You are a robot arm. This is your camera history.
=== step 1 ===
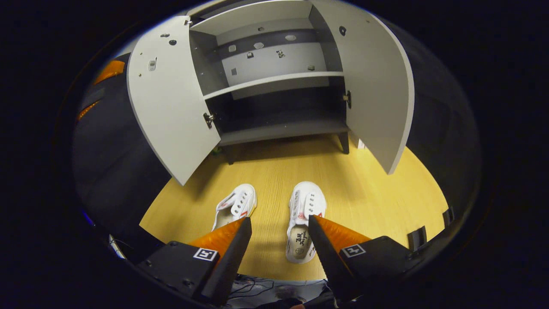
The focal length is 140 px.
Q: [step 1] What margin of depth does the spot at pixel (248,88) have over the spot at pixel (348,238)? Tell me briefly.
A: Looks like 51.9 centimeters.
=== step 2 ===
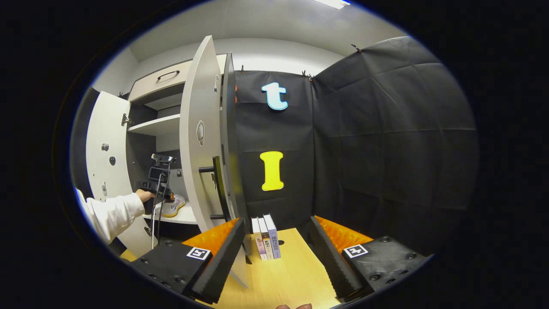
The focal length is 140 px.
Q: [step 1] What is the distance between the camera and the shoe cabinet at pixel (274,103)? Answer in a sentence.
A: The depth is 65.2 centimeters.
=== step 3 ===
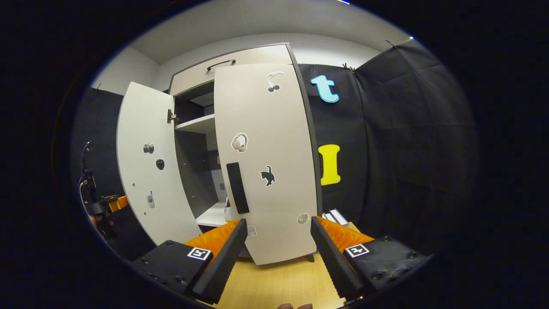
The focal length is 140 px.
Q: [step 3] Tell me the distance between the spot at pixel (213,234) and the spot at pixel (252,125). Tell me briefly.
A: Straight line: 32.4 centimeters.
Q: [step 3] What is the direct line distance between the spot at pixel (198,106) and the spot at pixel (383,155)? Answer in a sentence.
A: That's roughly 124.9 centimeters.
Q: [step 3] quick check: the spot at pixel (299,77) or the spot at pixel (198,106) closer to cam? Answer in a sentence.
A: The nearer one is the spot at pixel (299,77).
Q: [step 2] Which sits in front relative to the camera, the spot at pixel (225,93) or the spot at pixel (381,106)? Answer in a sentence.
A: The spot at pixel (225,93) is closer to the camera.
